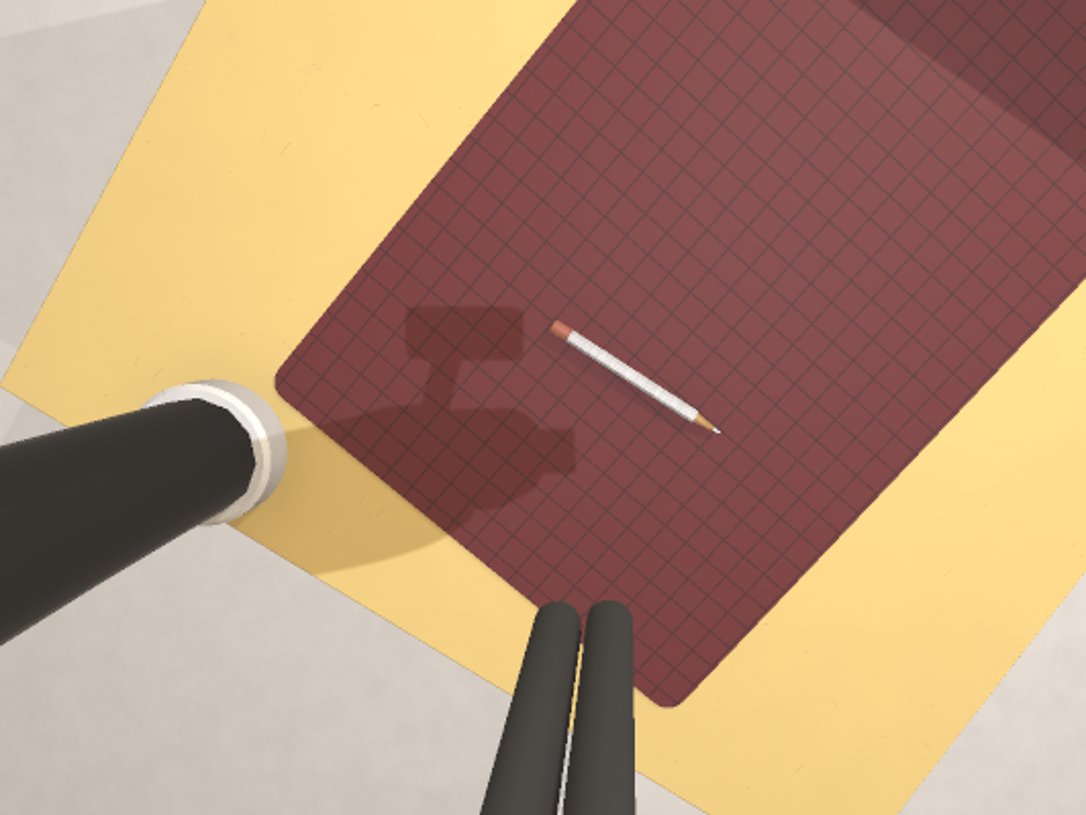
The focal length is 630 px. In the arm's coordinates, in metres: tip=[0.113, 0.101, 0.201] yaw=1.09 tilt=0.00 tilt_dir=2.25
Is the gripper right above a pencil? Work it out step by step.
Pencil: at (629, 374)
Going straight down, the gripper lands at: (615, 385)
Gap right in the picture ≈ 0.010 m
Gap up in the picture ≈ 0.007 m
Picture right, in the arm's axes = (cos(yaw), sin(yaw)) = (cos(1.09), sin(1.09)) = (0.462, 0.887)
Picture up, in the arm's axes = (-sin(yaw), cos(yaw)) = (-0.887, 0.462)
Move = gap right × picture right + gap up × picture up = 0.010 × (0.462, 0.887) + 0.007 × (-0.887, 0.462) = (-0.002, 0.012) m
Goal = tip + move = (0.113, 0.101) + (-0.002, 0.012) = (0.111, 0.113) m
Length of the move = √((-0.002)² + 0.012²) = 0.012 m
Lined up (within 0.02 m)? 0.012 < 0.02, so yes
